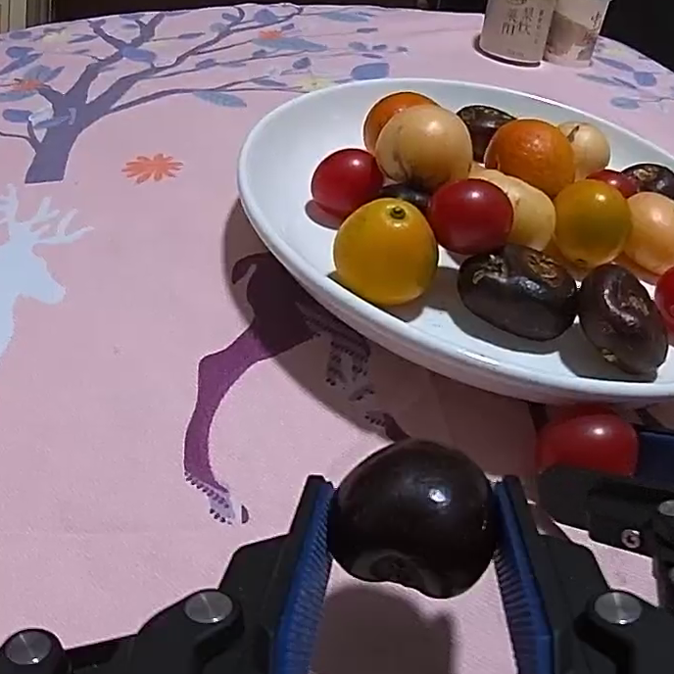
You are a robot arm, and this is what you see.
[request] In image terms, which way, right or left, should the gripper shift to go from the tomato at (470, 212) over to the paper cup?
A) left
B) right
[reply] B
[request] If fog creeps into the image from the bottom edge, which of the paper cup or the tomato at (470, 212) is swallowed first?
A) the paper cup
B) the tomato
[reply] B
[request] Scanning this image right to left, as in Arabic, would you reach the white plate at (547, 379) before or after the centre?
A) before
B) after
[reply] A
[request] On a mirror-reversed display of this view, which side of the tomato at (470, 212) would the paper cup show up on, right or left?
A) right
B) left
[reply] B
[request] Under the convention that brightness falls off with distance from the lens in a depth image, which object shows up more brightly, the tomato at (470, 212) or the paper cup?
A) the tomato
B) the paper cup
[reply] A
